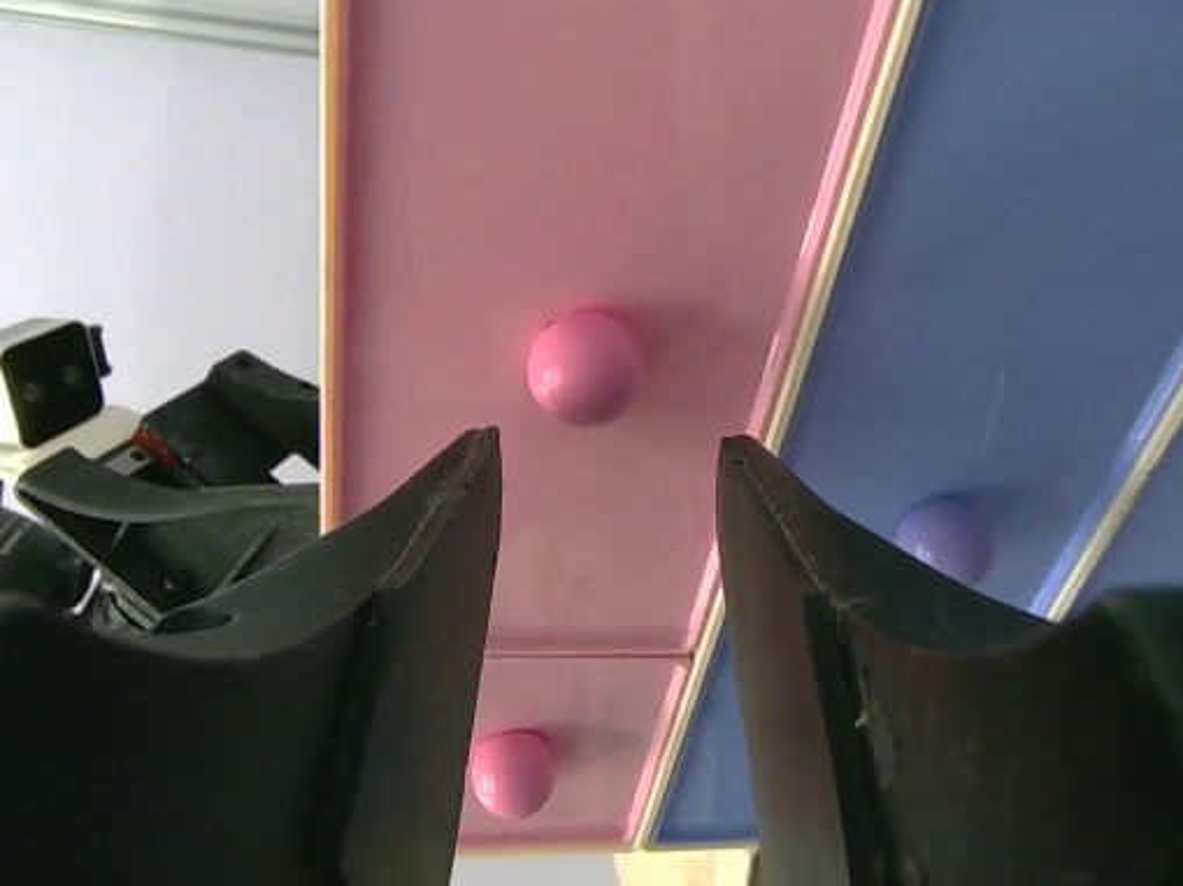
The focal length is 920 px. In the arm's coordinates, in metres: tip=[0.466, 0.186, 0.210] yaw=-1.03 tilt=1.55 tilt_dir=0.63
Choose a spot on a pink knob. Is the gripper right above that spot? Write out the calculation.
Pink knob: pixel (510, 768)
Where the gripper would land: (606, 447)
Offset right in the picture ≈ -0.090 m
Offset up in the picture ≈ -0.033 m
Picture right, in the arm's axes = (cos(yaw), sin(yaw)) = (cos(-1.03), sin(-1.03)) = (0.515, -0.857)
Picture up, in the arm's axes = (-sin(yaw), cos(yaw)) = (0.857, 0.515)
Move = offset right · picture right + offset up · picture up = -0.090 · (0.515, -0.857) + (-0.033) · (0.857, 0.515) = (-0.075, 0.060) m
New position = tip + move = (0.466, 0.186) + (-0.075, 0.060) = (0.391, 0.246) m
Distance to move = √((-0.075)² + 0.060²) = 0.096 m
Lined up (within 0.02 m)? 0.096 ≥ 0.02, so no
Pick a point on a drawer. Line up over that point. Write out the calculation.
Drawer: pixel (1109, 117)
Where the gripper would land: (606, 447)
Offset right in the picture ≈ 0.053 m
Offset up in the picture ≈ 0.040 m
Picture right, in the arm's axes = (cos(yaw), sin(yaw)) = (cos(-1.03), sin(-1.03)) = (0.515, -0.857)
Picture up, in the arm's axes = (-sin(yaw), cos(yaw)) = (0.857, 0.515)
Move = offset right · picture right + offset up · picture up = 0.053 · (0.515, -0.857) + 0.040 · (0.857, 0.515) = (0.062, -0.025) m
New position = tip + move = (0.466, 0.186) + (0.062, -0.025) = (0.528, 0.161) m
Distance to move = √(0.062² + (-0.025)²) = 0.067 m
Lined up already (within 0.02 m)? 0.067 ≥ 0.02, so no
